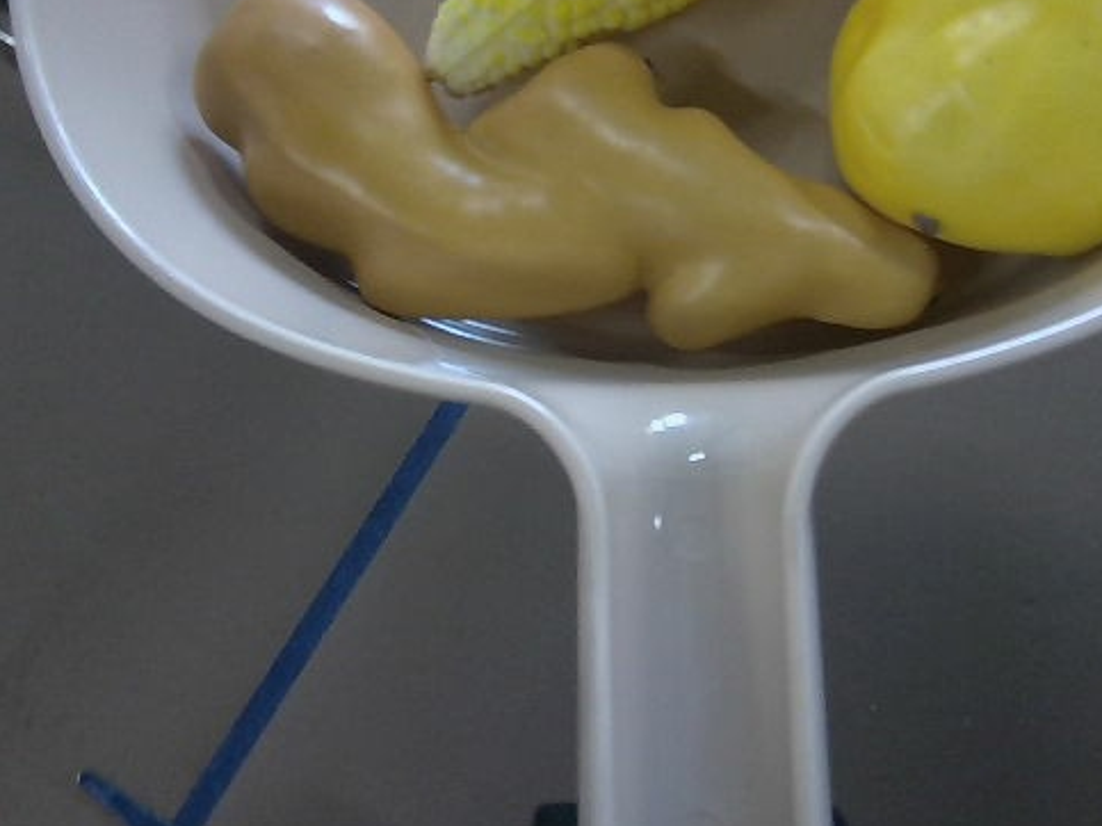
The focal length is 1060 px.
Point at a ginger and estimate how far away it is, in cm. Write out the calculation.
Pixel: (585, 195)
Edges: (200, 111), (933, 276)
Size in pixels = √((933 - 200)² + (276 - 111)²) = 751 px
Physical size ≈ 12.0 cm
Distance from the camera = focal length × physical size / size in pixels = 1060 × 12.0 / 751 = 16.9 cm
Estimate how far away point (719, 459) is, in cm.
12.7
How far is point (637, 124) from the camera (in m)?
0.17
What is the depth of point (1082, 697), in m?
0.40
